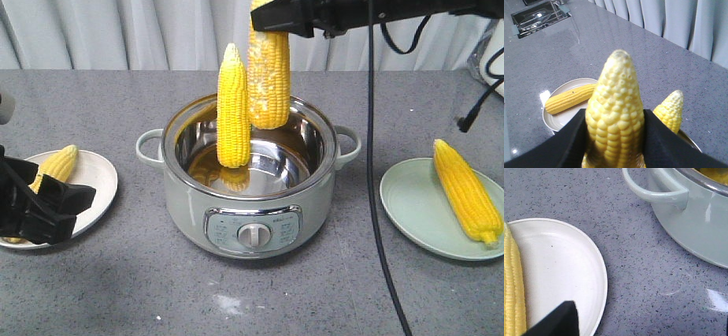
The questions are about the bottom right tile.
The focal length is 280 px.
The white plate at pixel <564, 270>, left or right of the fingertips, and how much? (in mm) Left: 101 mm.
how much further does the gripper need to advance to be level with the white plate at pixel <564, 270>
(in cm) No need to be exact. ~20 cm.
